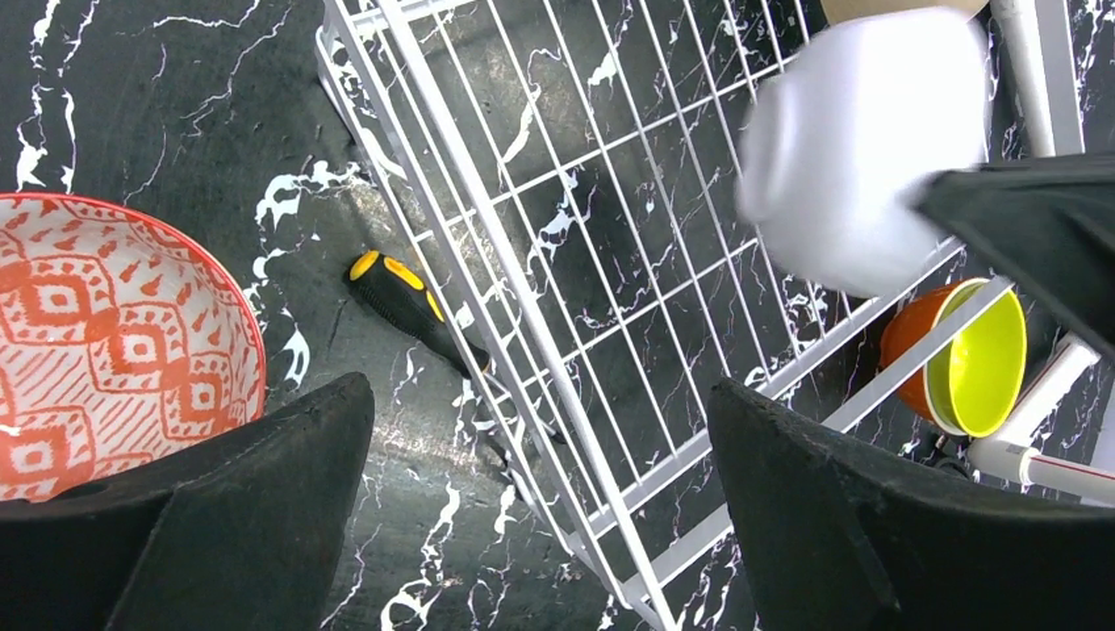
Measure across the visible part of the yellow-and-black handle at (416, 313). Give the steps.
Real span ≈ 2.2 cm
Endpoints: (403, 330), (431, 294)
Apparent span = √((431 - 403)² + (330 - 294)²) = 46 px
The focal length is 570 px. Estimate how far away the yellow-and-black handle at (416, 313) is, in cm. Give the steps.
Distance = focal length · real span / apparent span = 570 · 2.2 / 46 = 27.3 cm
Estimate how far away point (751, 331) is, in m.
0.40
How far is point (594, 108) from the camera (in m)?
0.33
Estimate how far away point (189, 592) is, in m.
0.07
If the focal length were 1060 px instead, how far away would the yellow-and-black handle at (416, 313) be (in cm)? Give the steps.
Distance = focal length · real span / apparent span = 1060 · 2.2 / 46 = 50.7 cm
